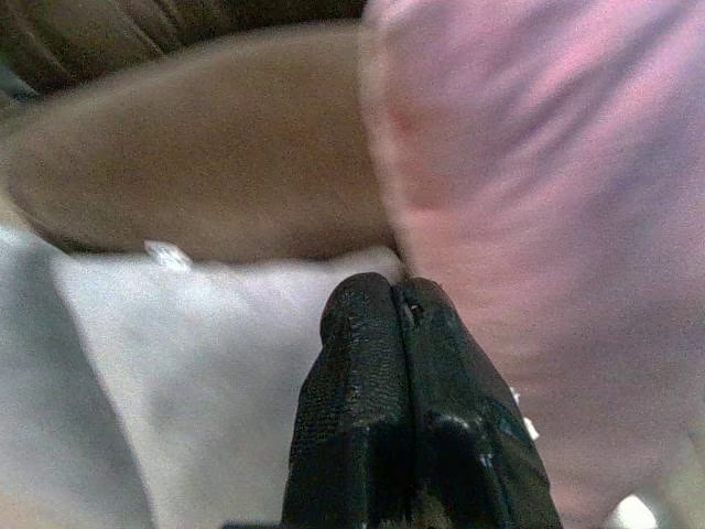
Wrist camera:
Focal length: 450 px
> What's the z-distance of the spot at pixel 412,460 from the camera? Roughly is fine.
approx. 0.06 meters
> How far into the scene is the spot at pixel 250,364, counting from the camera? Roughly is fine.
approx. 0.29 meters
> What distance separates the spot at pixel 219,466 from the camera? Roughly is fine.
approx. 0.31 meters
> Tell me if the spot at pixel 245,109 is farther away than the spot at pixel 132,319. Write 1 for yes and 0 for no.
1
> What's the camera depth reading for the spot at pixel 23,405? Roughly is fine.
approx. 0.40 meters
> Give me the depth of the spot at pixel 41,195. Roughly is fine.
approx. 0.42 meters
